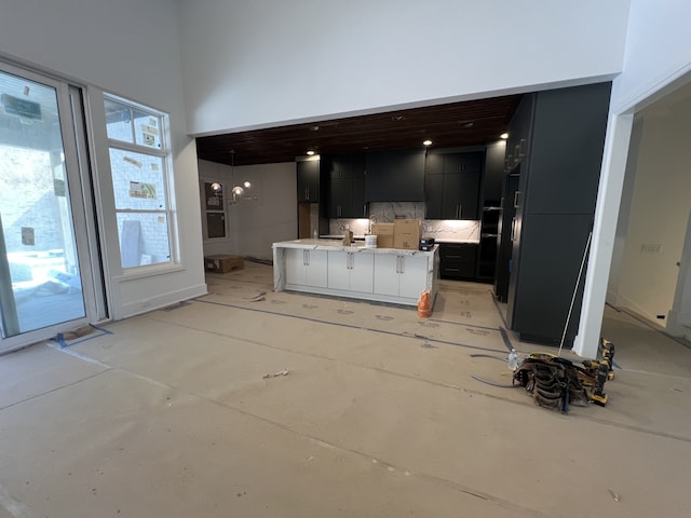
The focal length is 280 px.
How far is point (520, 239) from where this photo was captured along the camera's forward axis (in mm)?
2939

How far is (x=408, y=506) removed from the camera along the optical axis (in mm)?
1299

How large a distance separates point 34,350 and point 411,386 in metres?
3.73

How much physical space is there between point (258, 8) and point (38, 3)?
2244mm

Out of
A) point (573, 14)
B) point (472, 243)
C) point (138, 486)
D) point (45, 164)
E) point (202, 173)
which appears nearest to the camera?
point (138, 486)

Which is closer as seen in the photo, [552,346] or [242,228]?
[552,346]

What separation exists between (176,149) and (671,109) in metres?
7.02

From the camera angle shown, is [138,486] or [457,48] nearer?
[138,486]

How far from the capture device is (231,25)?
387 cm

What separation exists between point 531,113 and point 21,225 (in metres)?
5.31

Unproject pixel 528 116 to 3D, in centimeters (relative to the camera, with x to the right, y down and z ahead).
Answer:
(190, -148, 292)

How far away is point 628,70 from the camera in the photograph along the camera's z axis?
226 centimetres

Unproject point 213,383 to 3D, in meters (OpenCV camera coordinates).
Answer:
(-1.06, 1.00, 2.26)

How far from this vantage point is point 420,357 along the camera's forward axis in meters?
2.70

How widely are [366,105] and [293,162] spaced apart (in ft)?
15.6

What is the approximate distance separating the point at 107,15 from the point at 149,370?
13.3ft

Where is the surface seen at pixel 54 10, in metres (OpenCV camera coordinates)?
(-2.97, -2.54, 2.88)

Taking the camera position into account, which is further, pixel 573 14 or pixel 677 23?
pixel 573 14

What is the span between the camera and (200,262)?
15.5ft

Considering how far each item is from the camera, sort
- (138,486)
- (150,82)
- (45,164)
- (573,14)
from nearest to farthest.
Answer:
(138,486) → (573,14) → (45,164) → (150,82)

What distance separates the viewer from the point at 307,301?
4445 mm

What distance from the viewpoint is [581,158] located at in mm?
2637

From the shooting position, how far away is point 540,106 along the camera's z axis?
274 centimetres
